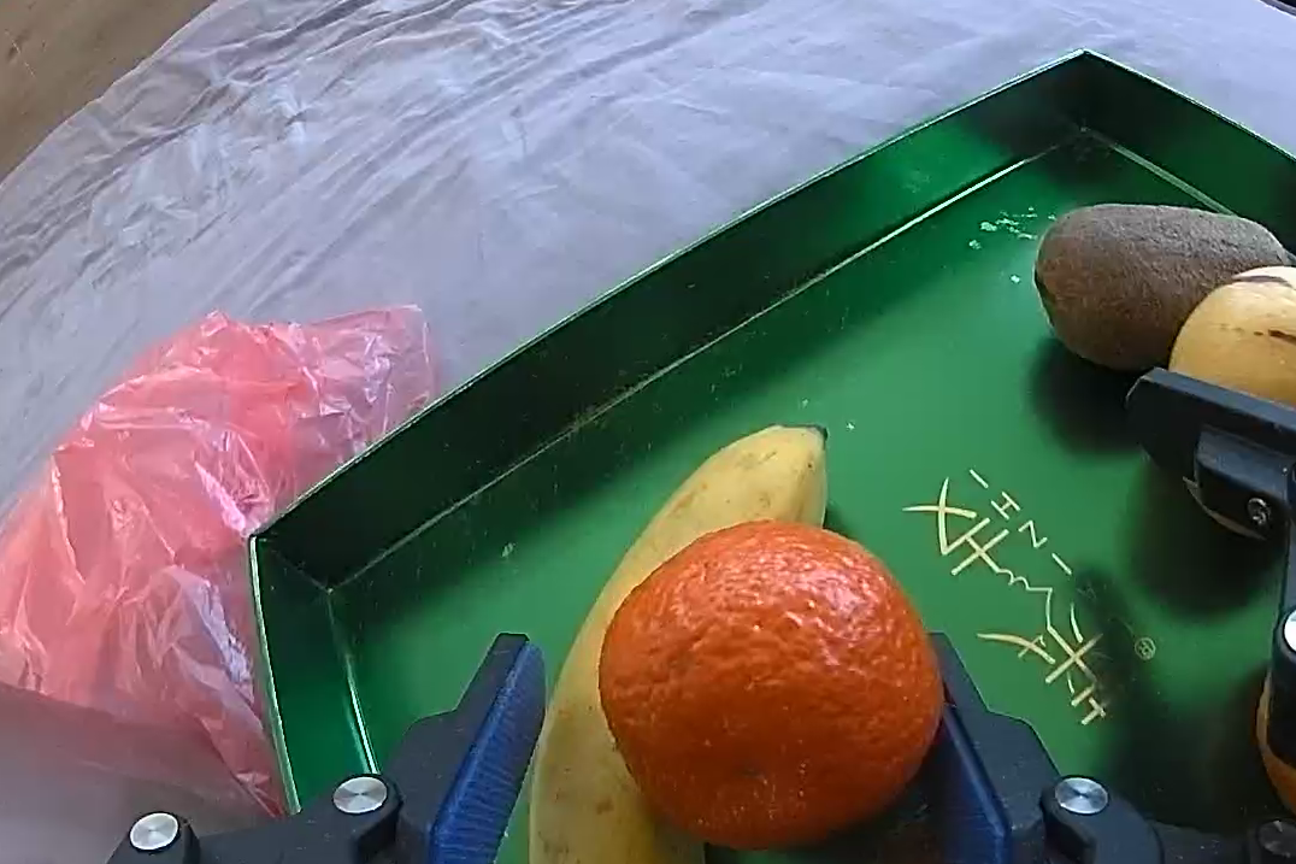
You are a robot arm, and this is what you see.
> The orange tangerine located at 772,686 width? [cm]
4.4
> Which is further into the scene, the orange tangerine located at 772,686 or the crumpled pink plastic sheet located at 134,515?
crumpled pink plastic sheet
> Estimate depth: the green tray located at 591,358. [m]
0.191
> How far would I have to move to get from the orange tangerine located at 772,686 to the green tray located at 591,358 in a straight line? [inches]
4.9
